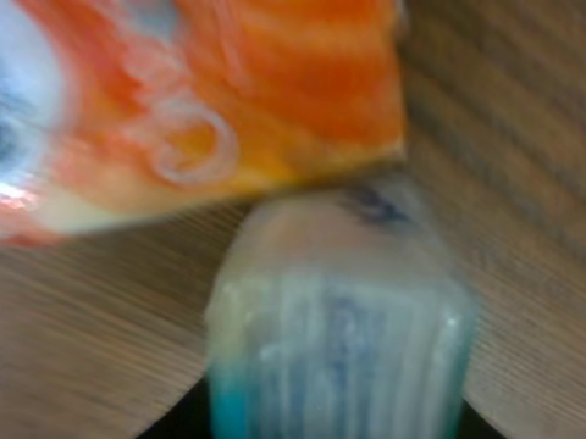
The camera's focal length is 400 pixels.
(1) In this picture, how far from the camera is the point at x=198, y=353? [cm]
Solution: 10.0 cm
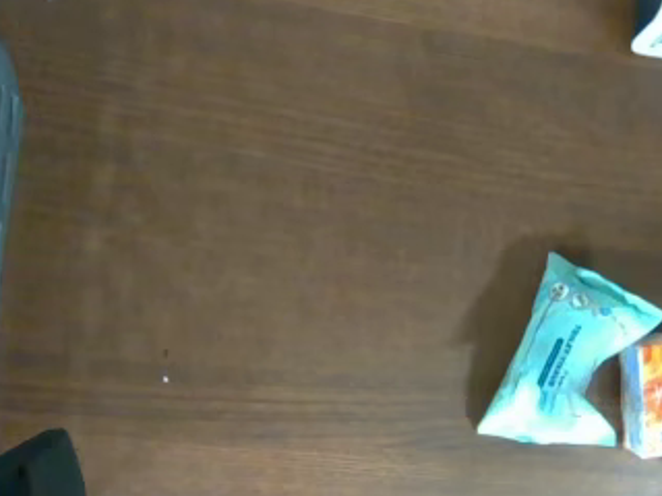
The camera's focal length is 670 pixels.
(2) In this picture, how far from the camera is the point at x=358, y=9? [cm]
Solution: 43.5 cm
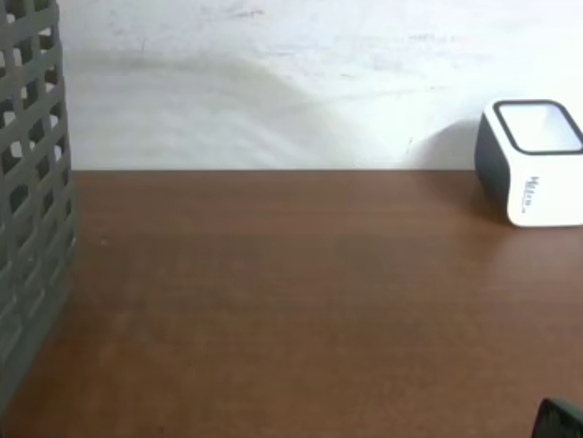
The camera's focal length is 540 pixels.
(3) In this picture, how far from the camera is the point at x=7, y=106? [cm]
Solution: 27.3 cm
